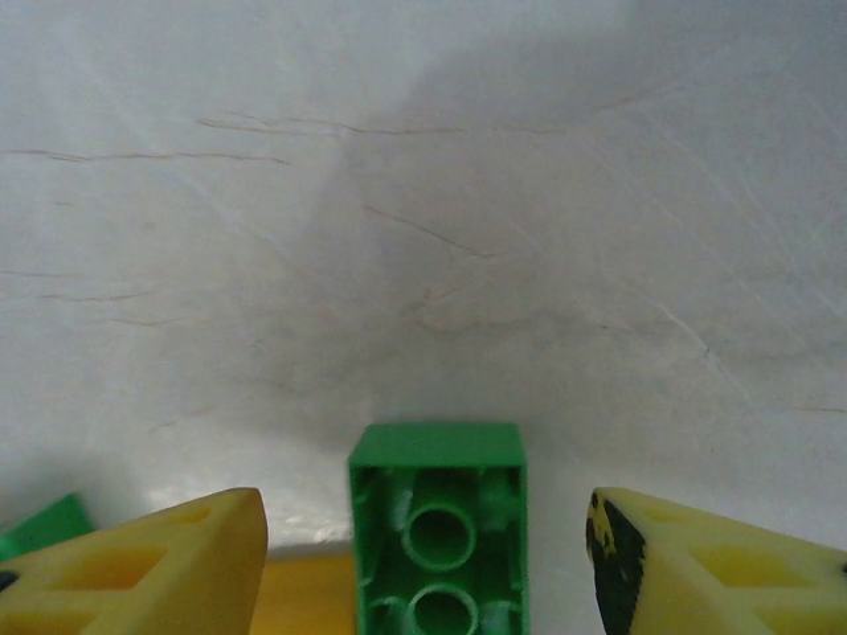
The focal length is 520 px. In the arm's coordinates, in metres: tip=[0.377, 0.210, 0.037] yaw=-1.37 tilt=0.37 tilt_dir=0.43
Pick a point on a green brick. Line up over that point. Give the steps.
Green brick: pixel (437, 536)
Where the gripper would land: (426, 513)
Offset right in the image ≈ 0.002 m
Offset up in the image ≈ -0.006 m
Image right, in the arm's axes = (cos(yaw), sin(yaw)) = (cos(-1.37), sin(-1.37)) = (0.199, -0.980)
Image up, in the arm's axes = (-sin(yaw), cos(yaw)) = (0.980, 0.199)
Move = offset right × image right + offset up × image up = 0.002 × (0.199, -0.980) + (-0.006) × (0.980, 0.199) = (-0.005, -0.003) m
Goal = tip + move = (0.377, 0.210) + (-0.005, -0.003) = (0.372, 0.207) m
Length of the move = √((-0.005)² + (-0.003)²) = 0.006 m
Lined up to begin with (within 0.02 m)? 0.006 < 0.02, so yes
